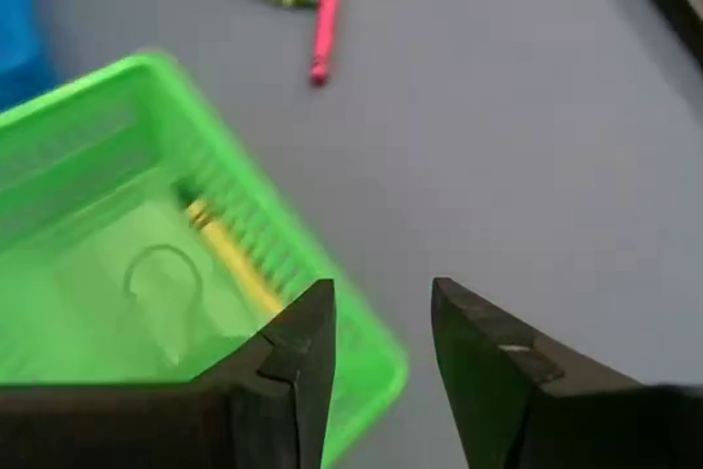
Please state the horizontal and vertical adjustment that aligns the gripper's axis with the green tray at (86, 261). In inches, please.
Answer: left by 4.9 inches and down by 0.8 inches
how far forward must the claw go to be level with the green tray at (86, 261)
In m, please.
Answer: around 0.073 meters
